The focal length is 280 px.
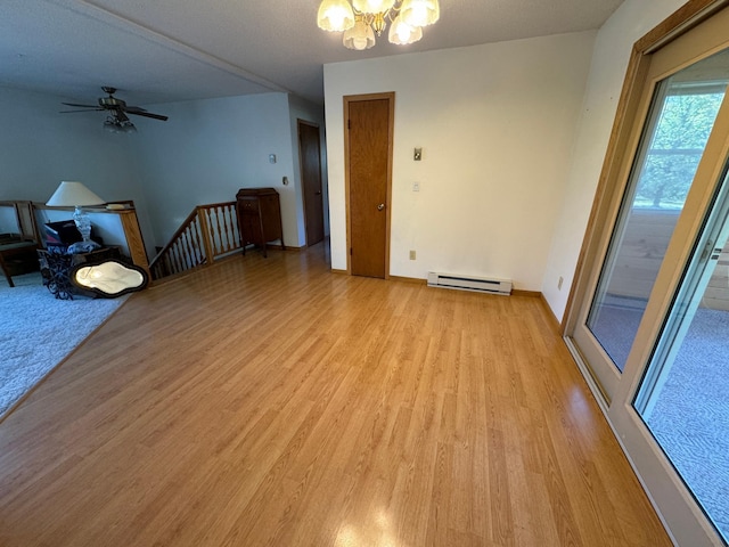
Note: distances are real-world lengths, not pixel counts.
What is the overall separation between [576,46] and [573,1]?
0.61 m

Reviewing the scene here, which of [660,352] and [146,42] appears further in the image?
[146,42]

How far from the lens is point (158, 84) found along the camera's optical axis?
12.8 feet

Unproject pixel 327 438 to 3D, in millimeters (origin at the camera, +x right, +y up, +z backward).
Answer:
(-197, -875, -1498)

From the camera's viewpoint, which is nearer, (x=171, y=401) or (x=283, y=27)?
(x=171, y=401)

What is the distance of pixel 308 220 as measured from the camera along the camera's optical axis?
17.0 feet

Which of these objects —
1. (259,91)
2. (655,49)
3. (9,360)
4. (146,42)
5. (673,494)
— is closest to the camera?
(673,494)

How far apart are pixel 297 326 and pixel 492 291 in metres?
2.18

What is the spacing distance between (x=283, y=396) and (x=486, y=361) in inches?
57.6

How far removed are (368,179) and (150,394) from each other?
2862 mm

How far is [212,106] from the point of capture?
15.6ft

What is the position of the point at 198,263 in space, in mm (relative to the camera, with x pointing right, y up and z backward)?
(-2730, 159, -4645)

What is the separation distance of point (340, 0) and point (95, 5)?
202 centimetres

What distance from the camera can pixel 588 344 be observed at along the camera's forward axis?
206 cm

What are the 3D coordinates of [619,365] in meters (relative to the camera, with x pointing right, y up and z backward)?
(1.53, -0.55, -1.69)

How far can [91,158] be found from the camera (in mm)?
5070

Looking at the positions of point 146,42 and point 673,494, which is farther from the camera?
point 146,42

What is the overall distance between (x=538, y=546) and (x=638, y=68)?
257 centimetres

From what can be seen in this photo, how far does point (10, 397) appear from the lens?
1725 mm

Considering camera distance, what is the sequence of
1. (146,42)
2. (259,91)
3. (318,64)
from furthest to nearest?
(259,91)
(318,64)
(146,42)

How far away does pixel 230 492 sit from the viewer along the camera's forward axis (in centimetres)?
124

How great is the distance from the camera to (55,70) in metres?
3.28

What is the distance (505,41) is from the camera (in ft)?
8.52
